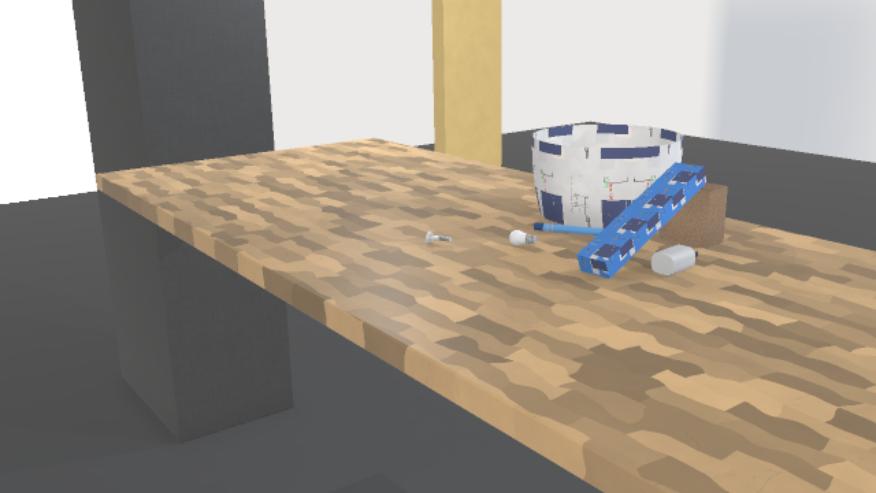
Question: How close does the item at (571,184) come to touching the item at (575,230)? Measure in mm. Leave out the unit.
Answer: 23

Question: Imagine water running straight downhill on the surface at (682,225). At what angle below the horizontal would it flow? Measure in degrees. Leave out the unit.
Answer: 90

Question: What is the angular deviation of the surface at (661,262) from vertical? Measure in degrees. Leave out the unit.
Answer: 1

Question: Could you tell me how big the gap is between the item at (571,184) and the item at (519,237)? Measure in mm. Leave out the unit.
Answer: 102

